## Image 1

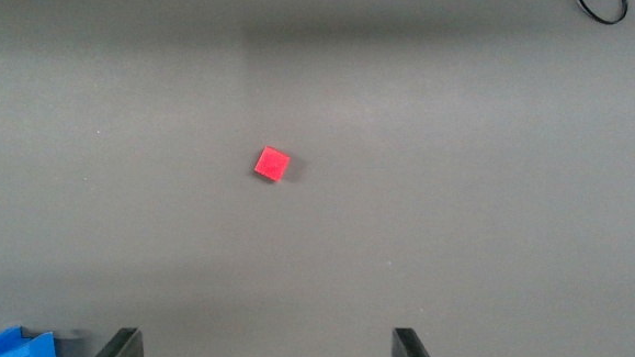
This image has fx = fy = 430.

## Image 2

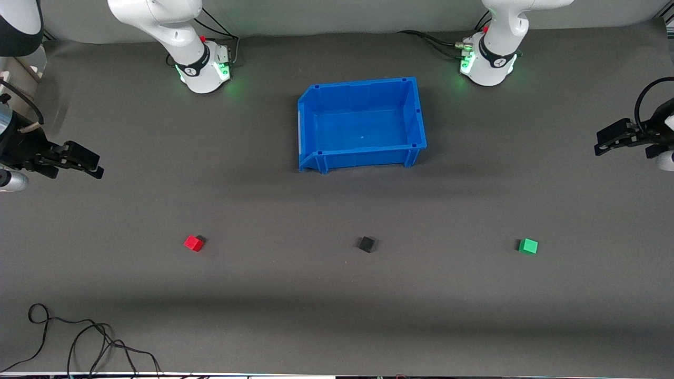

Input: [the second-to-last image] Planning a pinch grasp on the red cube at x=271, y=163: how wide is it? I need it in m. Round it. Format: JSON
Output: {"estimate_m": 0.04}
